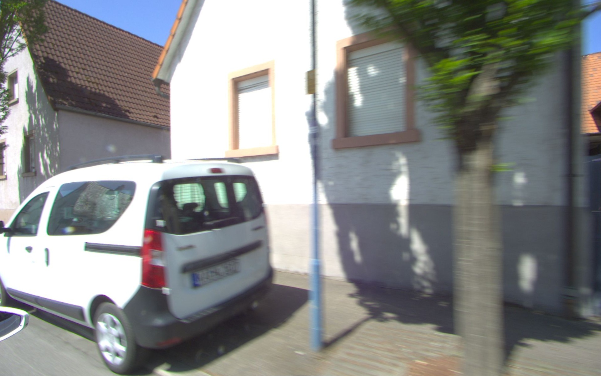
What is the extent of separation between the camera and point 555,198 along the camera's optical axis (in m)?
3.44

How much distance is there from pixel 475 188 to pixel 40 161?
13761mm

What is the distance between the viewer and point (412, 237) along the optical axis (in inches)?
166

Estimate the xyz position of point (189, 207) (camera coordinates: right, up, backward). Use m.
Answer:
(-1.00, -0.12, -2.76)

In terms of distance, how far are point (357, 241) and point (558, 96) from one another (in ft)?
9.53

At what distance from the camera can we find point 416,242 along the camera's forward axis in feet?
13.7

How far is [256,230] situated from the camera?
331 cm

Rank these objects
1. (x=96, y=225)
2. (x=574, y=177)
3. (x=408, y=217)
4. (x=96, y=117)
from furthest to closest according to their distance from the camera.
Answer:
(x=96, y=117) → (x=408, y=217) → (x=574, y=177) → (x=96, y=225)

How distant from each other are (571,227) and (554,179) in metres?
0.53

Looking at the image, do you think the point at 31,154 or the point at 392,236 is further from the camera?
the point at 31,154

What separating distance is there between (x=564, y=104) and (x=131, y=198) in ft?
14.6

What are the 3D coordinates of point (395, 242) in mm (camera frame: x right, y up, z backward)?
(1331, -664, -4329)

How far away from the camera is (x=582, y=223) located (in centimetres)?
328

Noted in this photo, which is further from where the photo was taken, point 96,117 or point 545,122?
point 96,117

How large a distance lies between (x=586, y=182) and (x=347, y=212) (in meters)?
2.76

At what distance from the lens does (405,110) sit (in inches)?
170

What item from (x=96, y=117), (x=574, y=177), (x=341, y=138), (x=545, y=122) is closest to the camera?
(x=574, y=177)

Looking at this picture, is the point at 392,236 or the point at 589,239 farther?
the point at 392,236

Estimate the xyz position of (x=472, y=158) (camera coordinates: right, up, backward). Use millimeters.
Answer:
(1168, 230, -2086)

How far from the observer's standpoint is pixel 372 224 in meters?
4.50

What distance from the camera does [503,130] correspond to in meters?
2.05

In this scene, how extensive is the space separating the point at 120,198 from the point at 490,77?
3.08 m

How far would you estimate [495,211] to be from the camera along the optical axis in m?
2.07
